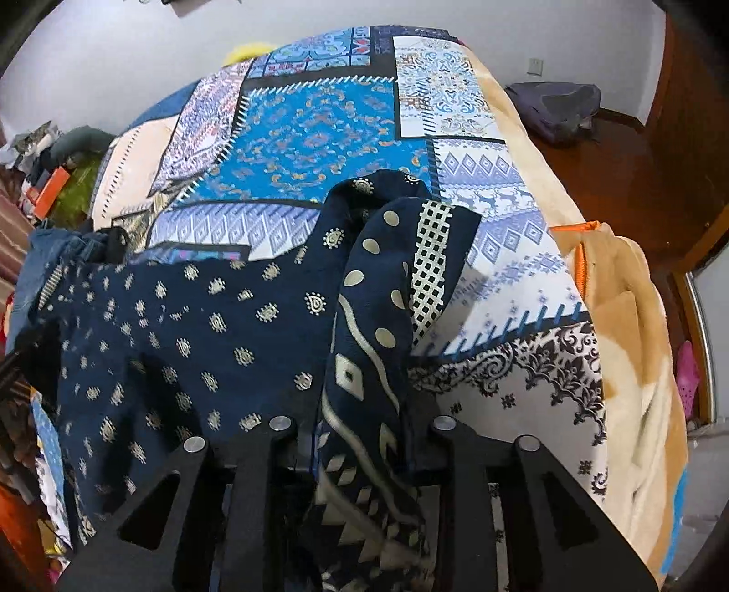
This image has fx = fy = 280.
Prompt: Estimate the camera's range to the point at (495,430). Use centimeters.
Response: About 10.1 cm

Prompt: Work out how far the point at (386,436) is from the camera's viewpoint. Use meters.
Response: About 0.078 m

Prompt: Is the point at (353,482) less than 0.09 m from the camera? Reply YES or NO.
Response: YES

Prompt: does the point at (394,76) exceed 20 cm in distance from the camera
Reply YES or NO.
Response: YES

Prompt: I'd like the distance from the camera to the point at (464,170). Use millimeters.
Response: About 227 mm

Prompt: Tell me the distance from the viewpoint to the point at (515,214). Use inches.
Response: About 7.4 in

